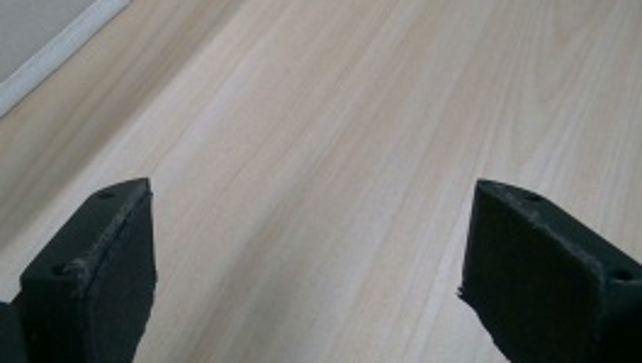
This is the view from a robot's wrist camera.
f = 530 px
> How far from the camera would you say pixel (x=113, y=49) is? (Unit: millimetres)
199 millimetres
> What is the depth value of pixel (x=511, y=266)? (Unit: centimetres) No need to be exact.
9 centimetres
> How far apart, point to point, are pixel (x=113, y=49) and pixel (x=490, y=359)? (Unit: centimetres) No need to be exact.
18 centimetres
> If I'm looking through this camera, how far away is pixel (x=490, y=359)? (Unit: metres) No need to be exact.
0.19 metres
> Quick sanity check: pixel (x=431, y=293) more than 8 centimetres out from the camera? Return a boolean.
true
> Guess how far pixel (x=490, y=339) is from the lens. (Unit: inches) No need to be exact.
8 inches
